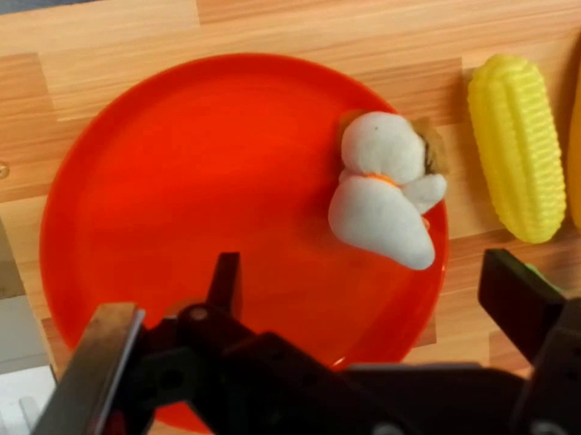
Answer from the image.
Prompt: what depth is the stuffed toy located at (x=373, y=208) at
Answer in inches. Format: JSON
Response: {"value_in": 8}

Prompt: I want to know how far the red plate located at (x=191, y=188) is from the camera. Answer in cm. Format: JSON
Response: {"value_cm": 21}

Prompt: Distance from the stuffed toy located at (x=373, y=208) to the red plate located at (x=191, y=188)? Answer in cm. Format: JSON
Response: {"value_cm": 9}

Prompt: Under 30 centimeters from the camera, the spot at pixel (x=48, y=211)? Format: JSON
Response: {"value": true}

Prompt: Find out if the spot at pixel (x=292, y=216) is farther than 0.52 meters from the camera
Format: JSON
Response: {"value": false}

